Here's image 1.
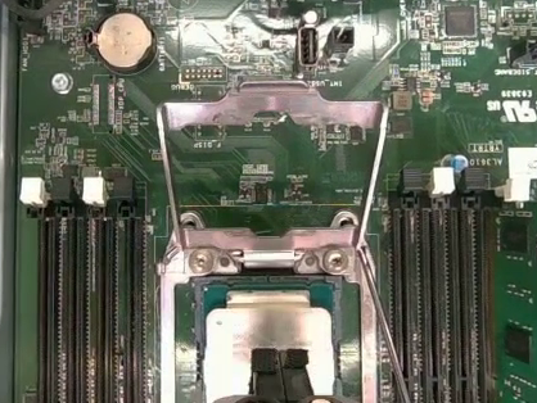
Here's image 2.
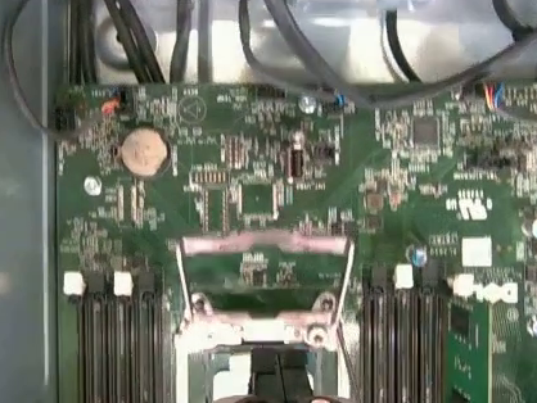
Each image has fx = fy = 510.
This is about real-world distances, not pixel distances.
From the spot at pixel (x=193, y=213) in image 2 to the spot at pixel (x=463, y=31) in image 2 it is fifteen centimetres.
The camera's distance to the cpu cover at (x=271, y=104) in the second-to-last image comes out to eighteen centimetres.
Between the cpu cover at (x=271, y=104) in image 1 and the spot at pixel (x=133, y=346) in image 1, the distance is ten centimetres.
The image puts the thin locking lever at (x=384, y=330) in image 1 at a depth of eighteen centimetres.
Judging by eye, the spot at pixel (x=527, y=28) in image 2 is twenty-one centimetres from the camera.
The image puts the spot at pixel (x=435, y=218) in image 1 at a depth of eighteen centimetres.
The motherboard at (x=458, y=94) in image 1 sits nineteen centimetres from the camera.
